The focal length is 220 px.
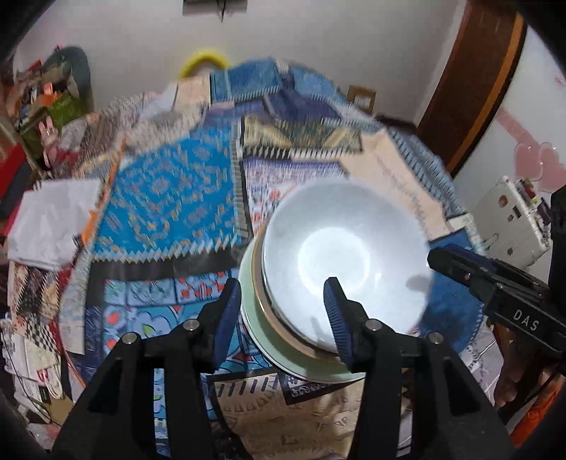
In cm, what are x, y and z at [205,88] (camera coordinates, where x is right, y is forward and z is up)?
(-28.5, 63.7, 51.0)

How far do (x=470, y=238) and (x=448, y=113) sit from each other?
6.522 ft

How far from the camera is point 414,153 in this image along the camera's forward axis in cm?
39.3

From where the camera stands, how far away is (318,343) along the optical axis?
12.5 cm

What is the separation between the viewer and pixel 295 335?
0.14m

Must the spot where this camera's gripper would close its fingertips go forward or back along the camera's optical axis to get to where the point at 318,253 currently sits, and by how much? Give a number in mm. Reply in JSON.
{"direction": "forward", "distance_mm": 66}

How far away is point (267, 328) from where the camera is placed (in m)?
0.17

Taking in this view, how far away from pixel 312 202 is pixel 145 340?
6.21 inches

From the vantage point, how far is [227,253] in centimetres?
23.7

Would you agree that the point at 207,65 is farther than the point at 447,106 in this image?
No

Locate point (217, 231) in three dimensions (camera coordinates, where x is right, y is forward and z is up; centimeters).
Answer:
(-8.0, 25.1, -0.4)

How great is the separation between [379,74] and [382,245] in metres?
1.95

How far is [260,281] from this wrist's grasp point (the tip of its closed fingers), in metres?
0.02

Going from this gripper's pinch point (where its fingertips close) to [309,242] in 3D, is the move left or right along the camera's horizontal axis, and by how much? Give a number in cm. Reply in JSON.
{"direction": "right", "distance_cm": 2.3}

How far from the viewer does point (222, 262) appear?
0.23m

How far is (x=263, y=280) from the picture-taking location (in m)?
0.14

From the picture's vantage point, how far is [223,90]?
63.5cm

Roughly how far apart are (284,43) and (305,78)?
0.86 meters

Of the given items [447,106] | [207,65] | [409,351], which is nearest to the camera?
[409,351]

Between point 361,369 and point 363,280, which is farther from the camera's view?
point 363,280

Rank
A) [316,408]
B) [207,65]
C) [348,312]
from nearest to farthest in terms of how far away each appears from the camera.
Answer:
1. [348,312]
2. [316,408]
3. [207,65]

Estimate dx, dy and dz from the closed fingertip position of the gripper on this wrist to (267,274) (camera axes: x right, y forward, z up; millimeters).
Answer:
(-10, 11, 5)

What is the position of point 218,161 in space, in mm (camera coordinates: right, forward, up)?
(-107, 329, 110)

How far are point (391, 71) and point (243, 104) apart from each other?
1657mm

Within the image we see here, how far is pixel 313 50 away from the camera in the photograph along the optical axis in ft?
3.83

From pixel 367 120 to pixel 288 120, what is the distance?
0.836 feet

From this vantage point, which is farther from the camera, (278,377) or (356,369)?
(278,377)
